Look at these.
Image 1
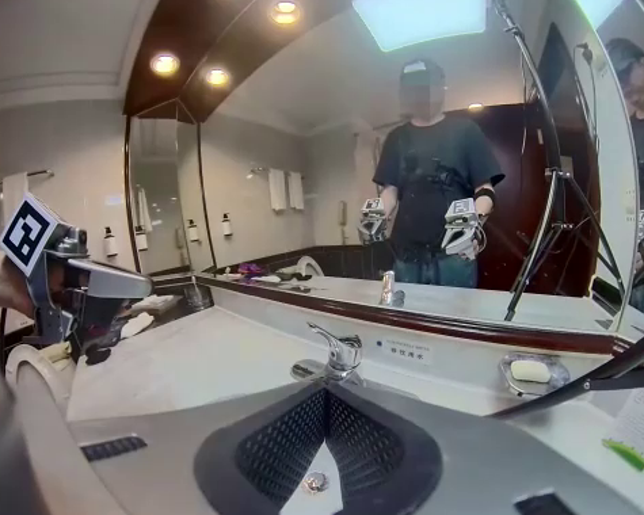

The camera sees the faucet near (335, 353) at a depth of 297 mm.
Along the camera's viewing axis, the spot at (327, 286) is 1033 mm out.
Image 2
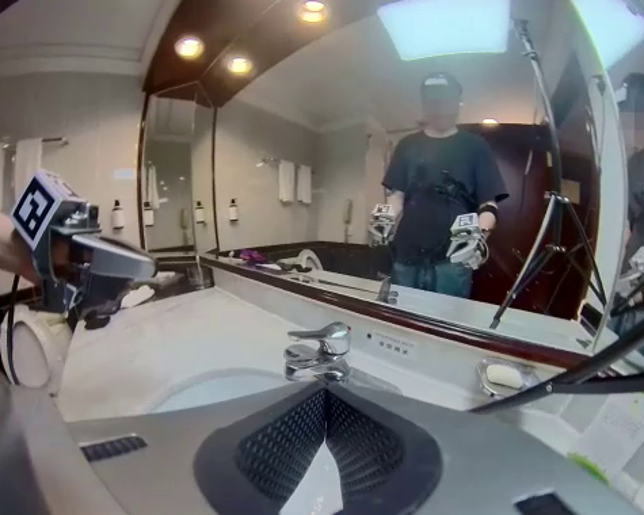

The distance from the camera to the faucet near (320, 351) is 342 mm.
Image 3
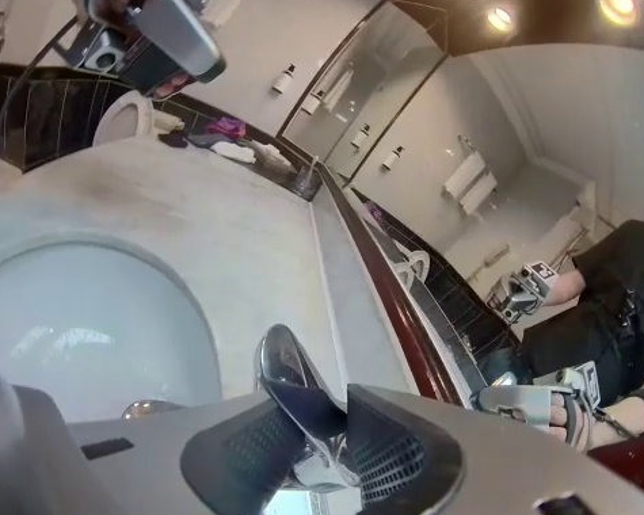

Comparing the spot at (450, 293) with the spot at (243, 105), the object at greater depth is the spot at (450, 293).
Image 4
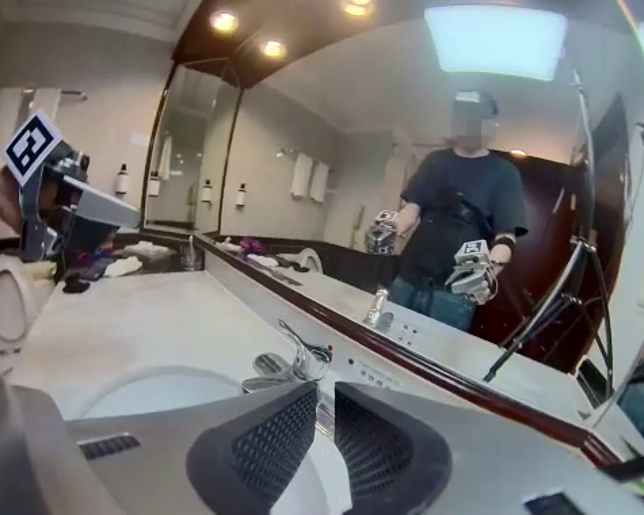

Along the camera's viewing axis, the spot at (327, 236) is 2148 mm out.
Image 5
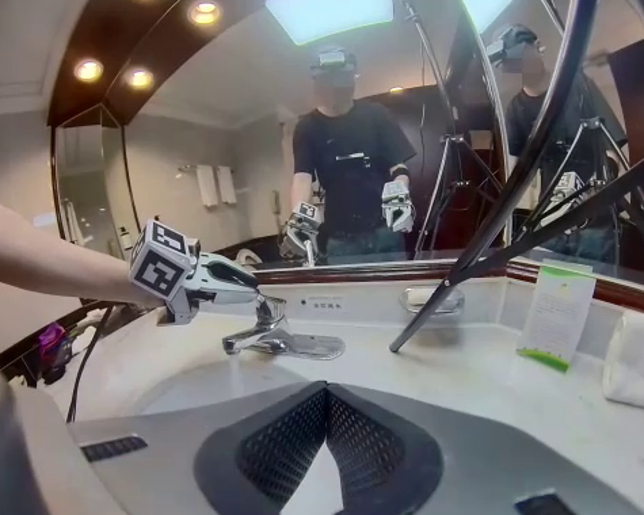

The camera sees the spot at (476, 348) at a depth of 272 mm.
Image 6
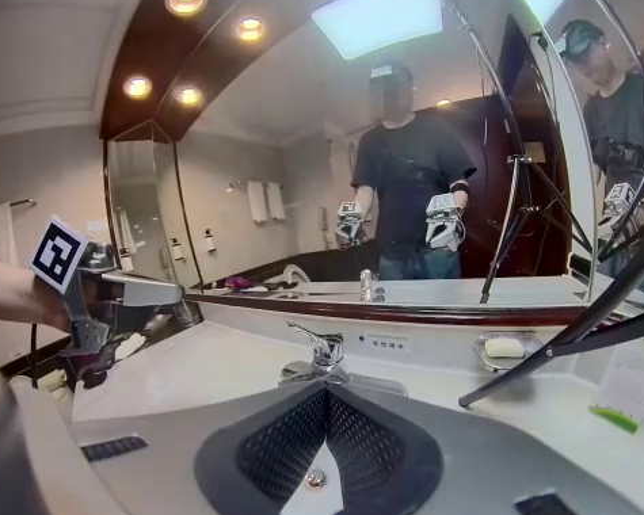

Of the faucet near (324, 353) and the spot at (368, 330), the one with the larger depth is the spot at (368, 330).
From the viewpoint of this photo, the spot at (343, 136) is 1946 mm away.
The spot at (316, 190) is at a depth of 2002 mm.
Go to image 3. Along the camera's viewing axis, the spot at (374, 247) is 323 mm out.
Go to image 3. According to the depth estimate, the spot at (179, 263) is 245 mm from the camera.
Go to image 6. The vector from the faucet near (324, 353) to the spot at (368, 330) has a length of 117 mm.
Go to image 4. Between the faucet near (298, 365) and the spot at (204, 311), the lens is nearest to the faucet near (298, 365).
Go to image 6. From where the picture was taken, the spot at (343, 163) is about 2083 mm away.
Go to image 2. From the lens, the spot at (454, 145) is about 738 mm away.
